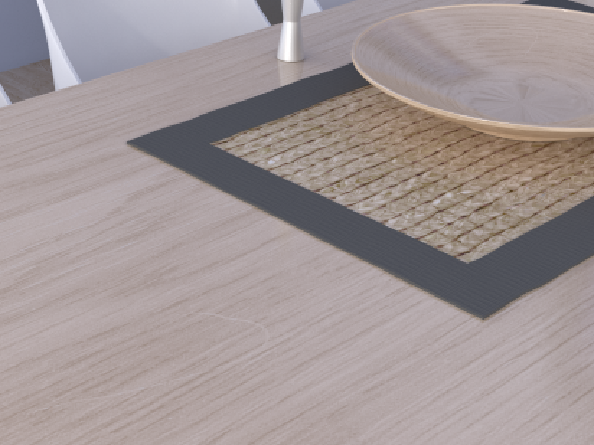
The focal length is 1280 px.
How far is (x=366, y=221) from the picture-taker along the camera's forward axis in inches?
60.9

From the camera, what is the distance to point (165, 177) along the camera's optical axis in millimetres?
1636

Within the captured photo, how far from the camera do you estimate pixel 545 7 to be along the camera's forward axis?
6.69 feet

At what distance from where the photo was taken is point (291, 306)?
54.2 inches

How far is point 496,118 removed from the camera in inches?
71.2

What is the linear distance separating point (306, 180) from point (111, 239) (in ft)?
0.93

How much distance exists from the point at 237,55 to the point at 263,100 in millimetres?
199

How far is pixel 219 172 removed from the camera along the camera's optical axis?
5.41 feet

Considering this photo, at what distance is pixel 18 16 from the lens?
3851 millimetres

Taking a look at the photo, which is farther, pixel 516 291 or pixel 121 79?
pixel 121 79

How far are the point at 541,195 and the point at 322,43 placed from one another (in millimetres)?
598

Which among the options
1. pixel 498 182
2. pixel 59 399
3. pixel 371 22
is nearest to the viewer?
pixel 59 399

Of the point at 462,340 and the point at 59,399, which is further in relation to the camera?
the point at 462,340

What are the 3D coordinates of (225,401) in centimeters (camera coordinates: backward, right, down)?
(-122, -7, 17)

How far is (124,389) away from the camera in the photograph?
4.03 feet

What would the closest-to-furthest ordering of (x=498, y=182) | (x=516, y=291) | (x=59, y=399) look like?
(x=59, y=399)
(x=516, y=291)
(x=498, y=182)

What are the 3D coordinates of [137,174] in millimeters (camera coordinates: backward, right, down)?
(-1641, -205, -61)

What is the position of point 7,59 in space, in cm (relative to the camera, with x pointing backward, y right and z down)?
(-389, -90, -50)

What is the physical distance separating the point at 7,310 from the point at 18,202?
0.25m

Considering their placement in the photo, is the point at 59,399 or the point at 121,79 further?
the point at 121,79

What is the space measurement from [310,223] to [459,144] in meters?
0.32

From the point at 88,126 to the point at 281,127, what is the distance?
271 mm

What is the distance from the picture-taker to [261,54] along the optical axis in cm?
205
